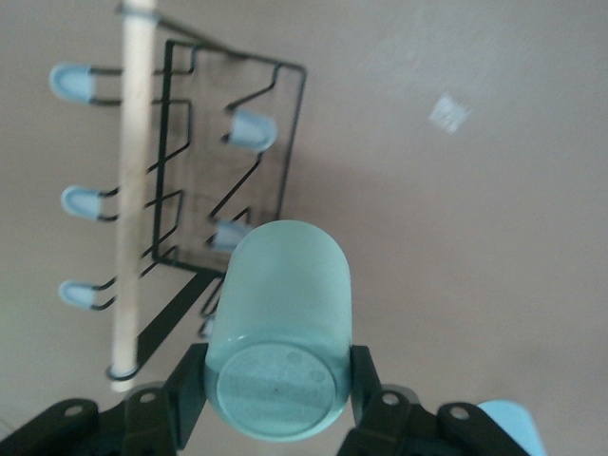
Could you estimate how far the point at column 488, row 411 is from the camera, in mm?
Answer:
418 millimetres
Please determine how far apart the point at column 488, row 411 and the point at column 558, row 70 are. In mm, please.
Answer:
361 millimetres
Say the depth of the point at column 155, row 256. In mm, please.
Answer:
403 millimetres
